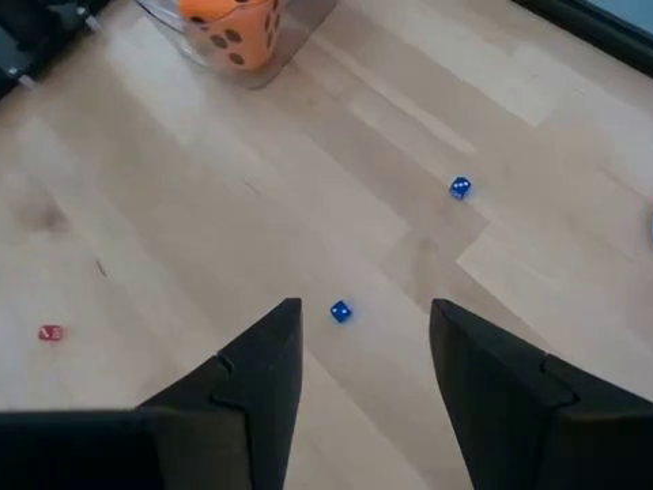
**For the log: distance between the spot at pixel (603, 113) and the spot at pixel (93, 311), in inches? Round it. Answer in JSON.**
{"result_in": 20}

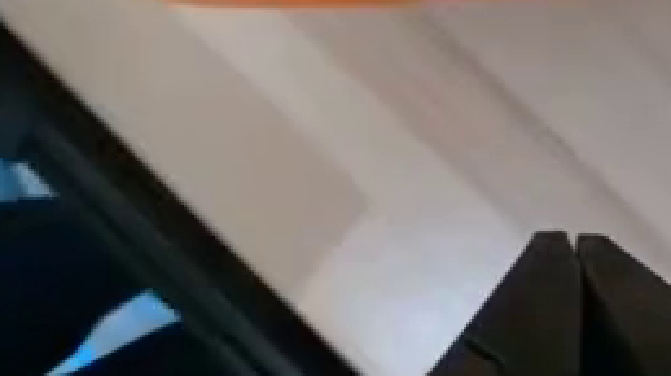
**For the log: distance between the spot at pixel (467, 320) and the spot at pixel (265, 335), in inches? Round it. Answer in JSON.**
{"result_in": 2}

